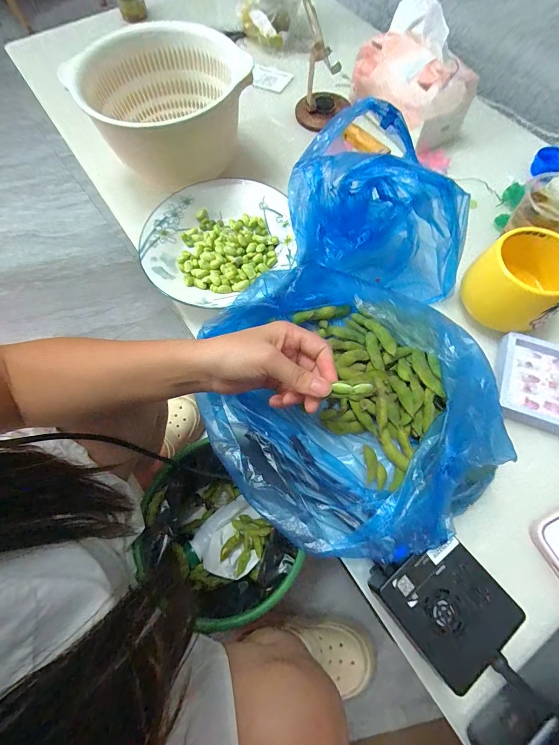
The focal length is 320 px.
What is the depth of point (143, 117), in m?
0.366
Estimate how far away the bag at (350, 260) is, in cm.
29.9
